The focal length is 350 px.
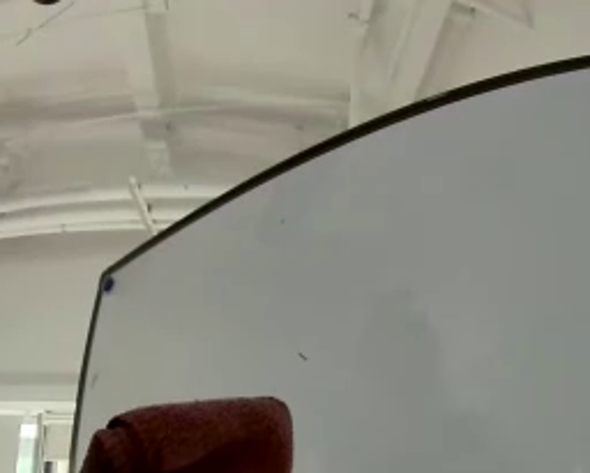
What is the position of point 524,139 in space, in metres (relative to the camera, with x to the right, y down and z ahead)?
(0.209, -0.104, 0.307)

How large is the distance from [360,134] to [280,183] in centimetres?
11.1

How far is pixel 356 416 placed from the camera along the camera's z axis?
0.232 m

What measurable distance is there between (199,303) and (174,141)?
2425mm

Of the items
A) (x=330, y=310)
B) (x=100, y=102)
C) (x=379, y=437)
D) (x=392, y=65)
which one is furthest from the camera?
(x=100, y=102)

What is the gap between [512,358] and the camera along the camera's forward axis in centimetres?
19.8

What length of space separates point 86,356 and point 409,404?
20.81 inches

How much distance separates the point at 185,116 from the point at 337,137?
2325mm

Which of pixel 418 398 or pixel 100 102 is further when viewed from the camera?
pixel 100 102

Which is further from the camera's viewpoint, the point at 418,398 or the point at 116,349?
the point at 116,349

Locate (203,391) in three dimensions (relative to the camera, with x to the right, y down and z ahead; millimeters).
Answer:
(-98, 154, 332)

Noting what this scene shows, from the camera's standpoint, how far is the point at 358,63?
196.1 centimetres

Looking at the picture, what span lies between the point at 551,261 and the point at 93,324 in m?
0.639

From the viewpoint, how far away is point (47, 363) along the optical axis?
5.544ft

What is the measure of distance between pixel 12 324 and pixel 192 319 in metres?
2.160

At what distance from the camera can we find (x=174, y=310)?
434 mm

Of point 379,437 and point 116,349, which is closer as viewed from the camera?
point 379,437

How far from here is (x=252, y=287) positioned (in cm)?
37.4

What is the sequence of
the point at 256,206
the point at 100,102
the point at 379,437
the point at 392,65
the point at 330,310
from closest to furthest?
the point at 379,437 < the point at 330,310 < the point at 256,206 < the point at 392,65 < the point at 100,102

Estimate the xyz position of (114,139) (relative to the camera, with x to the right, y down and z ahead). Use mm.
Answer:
(-1314, -777, 2593)

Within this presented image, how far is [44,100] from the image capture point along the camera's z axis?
229.5cm

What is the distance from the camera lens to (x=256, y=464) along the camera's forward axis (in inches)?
4.70

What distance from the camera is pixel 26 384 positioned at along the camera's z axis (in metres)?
1.605
